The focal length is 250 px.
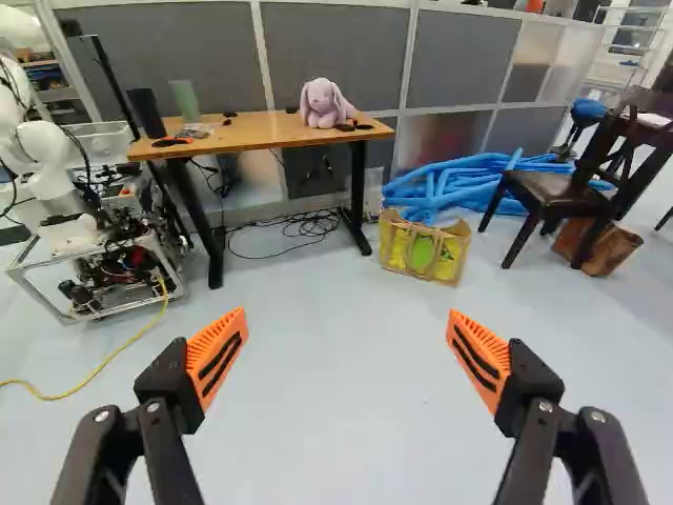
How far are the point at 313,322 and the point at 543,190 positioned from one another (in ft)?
4.456

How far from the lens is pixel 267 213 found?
6.095 feet

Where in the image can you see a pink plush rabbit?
[324, 103]

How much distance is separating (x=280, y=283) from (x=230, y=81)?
3.726 feet

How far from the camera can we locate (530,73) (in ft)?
6.095

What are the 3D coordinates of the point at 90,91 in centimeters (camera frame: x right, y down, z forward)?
(-119.2, -80.0, 112.2)

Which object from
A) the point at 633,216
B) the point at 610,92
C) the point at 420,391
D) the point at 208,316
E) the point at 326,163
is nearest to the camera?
the point at 420,391

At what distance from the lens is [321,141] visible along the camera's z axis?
105.4 centimetres

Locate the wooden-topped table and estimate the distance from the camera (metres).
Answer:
[247,138], 1.036 metres

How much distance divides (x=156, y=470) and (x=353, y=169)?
149.4cm

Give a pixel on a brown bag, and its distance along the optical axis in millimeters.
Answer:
(598, 249), 1406 millimeters

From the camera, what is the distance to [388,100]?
65.42 inches

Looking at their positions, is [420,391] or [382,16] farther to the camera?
[382,16]

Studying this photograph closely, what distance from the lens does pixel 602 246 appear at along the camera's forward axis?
1384 millimetres

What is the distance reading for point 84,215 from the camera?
0.872 metres

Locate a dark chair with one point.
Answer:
[547, 189]

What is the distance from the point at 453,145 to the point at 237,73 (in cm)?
161.8

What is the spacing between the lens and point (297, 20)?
1.264 m

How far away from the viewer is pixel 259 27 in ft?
4.050

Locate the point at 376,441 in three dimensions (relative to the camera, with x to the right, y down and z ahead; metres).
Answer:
(0.103, 0.604, 0.847)

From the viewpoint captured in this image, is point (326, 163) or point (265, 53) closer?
point (265, 53)
